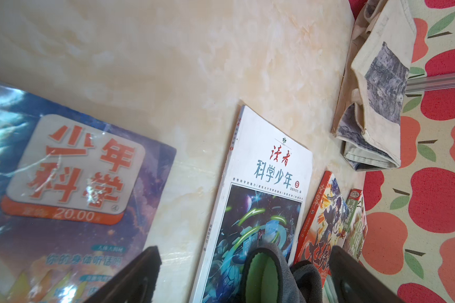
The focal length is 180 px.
Query: side-to-side offset of the book near (267, 171) from fingertips
[inches] Reply in plain English.
Result: My estimate is 1.3in to the right.
Query: What's the forward offset of the book near (267, 171) from the fingertips along the tool axis? [inches] Reply in plain English.
Result: Approx. 5.7in.
